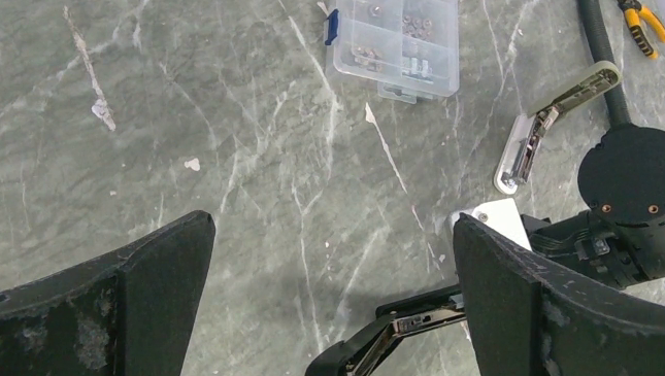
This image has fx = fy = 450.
Q1. depth from camera for the spot at pixel (x=121, y=296)
Give it in m.
A1. 0.092 metres

Q2. please estimate depth for the spot at pixel (x=530, y=204)
Give it in m.
A2. 0.517 metres

Q3. Check which of the spot at pixel (x=397, y=47) and the spot at pixel (x=364, y=355) is farther from the camera.
A3. the spot at pixel (x=397, y=47)

Q4. The spot at pixel (x=262, y=229) — depth, in m?
A4. 0.390 metres

Q5. If you stretched a string from the spot at pixel (x=397, y=47) straight to the spot at pixel (x=530, y=204), how long would it be, in m?
A5. 0.249 metres

Q6. The spot at pixel (x=36, y=364): more than 0.054 metres from the lens or not?
A6. yes

